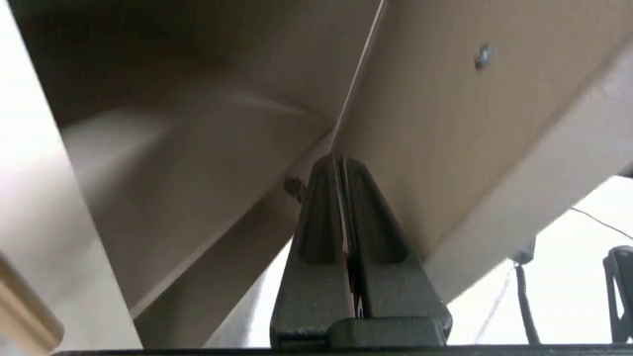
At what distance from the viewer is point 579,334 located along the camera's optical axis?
0.82 metres

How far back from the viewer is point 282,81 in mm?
466

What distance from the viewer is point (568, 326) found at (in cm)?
84.2

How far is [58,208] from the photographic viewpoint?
0.12 metres

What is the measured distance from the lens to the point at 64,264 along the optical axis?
0.13 meters

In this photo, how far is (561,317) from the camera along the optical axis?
0.86 meters

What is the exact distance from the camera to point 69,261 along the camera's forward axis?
0.13m

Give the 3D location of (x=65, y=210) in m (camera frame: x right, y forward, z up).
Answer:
(-0.093, 0.119, -0.012)

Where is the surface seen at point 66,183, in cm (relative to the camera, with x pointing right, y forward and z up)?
(-8.8, 11.3, -0.2)

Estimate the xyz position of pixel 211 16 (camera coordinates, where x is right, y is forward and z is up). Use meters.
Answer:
(-0.148, 0.459, 0.232)

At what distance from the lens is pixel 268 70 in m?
0.47

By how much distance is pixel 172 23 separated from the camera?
49.6 cm

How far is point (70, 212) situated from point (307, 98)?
376 millimetres
